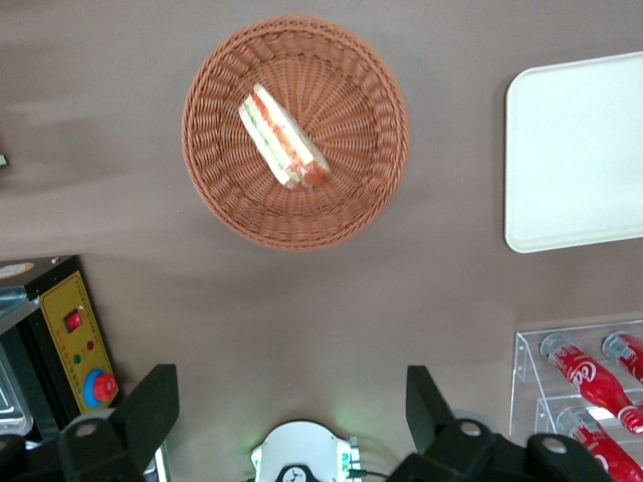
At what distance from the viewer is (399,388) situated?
70.2 cm

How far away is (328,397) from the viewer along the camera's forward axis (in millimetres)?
707

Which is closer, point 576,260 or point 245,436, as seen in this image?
point 576,260

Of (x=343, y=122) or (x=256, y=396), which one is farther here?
(x=256, y=396)

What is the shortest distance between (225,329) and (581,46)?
66.9cm

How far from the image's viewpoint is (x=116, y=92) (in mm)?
533

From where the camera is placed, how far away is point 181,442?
29.14 inches

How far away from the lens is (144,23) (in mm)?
505

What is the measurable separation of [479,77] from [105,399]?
0.750 meters

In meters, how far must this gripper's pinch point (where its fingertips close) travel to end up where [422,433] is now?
0.060

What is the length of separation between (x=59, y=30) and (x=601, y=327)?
932 mm

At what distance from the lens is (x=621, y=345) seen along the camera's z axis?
25.22 inches

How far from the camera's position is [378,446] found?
747 millimetres

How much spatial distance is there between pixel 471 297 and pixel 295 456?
39.7 cm

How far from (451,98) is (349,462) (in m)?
0.654

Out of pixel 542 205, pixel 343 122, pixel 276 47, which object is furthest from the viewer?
pixel 542 205

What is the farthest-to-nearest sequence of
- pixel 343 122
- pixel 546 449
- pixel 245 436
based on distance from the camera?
pixel 245 436 > pixel 343 122 > pixel 546 449

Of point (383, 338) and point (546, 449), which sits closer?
point (546, 449)

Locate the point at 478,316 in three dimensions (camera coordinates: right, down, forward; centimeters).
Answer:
(26.0, 11.9, 65.4)

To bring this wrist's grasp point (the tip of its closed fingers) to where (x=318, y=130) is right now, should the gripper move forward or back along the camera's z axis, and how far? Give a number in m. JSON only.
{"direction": "forward", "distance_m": 0.375}

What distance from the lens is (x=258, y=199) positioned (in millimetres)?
570

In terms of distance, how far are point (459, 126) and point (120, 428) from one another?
55.4 cm

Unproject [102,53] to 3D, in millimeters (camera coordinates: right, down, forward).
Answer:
(-295, -257, 517)

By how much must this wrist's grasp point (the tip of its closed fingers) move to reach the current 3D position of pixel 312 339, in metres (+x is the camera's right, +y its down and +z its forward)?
(-0.007, 0.108, 0.503)

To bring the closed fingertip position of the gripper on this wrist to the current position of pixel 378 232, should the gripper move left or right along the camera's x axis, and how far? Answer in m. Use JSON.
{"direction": "right", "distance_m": 0.095}

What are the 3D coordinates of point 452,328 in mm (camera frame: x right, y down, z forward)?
(218, 141, 662)

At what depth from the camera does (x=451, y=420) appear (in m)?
0.112
